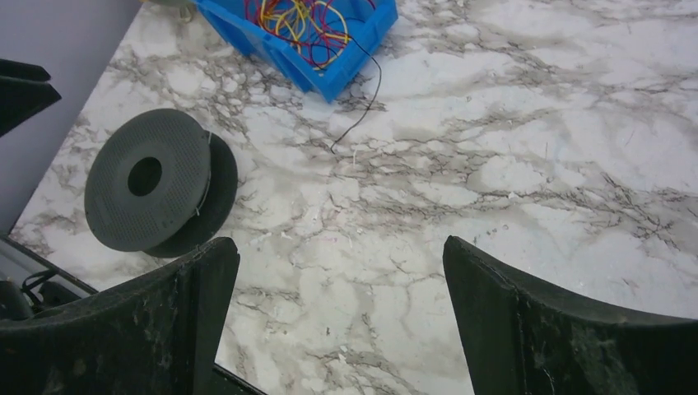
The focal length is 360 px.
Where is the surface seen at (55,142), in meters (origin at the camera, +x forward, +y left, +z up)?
(0.654, 0.548, 0.106)

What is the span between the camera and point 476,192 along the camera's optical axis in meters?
0.409

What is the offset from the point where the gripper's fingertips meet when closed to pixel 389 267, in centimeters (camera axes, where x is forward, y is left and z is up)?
(26.3, -5.0, -5.9)

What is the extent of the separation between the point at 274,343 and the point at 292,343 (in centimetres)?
2.3

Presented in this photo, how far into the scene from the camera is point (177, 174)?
17.76 inches

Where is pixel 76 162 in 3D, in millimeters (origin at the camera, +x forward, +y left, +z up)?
(605, 470, 64)

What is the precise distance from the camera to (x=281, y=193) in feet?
1.570

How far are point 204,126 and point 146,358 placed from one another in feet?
1.709

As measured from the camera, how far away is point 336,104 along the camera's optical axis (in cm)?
49.5

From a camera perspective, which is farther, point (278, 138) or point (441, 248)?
point (278, 138)

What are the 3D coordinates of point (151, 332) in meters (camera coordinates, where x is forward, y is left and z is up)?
(0.086, 0.049, -0.033)

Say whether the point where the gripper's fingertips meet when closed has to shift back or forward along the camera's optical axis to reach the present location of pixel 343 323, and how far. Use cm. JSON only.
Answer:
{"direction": "forward", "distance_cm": 25.9}

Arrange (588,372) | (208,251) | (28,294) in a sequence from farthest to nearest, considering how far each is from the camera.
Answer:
(28,294)
(208,251)
(588,372)

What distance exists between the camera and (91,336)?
6.7 cm

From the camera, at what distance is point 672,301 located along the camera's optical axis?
331mm

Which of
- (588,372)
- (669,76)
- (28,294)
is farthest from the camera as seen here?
(28,294)

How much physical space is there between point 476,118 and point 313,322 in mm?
314

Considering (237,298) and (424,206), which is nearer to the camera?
(424,206)

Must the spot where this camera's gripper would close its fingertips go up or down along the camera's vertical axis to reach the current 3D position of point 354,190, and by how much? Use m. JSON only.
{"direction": "up", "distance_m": 0.031}

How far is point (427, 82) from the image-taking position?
0.466m

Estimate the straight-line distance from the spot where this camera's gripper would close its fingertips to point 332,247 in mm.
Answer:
291

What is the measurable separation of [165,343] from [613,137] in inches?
18.04

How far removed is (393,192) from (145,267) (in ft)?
1.207

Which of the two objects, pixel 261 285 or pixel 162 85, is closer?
pixel 261 285

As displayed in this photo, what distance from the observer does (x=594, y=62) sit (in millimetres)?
415

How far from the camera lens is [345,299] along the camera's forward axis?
0.415 metres

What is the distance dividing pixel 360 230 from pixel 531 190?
0.652 feet
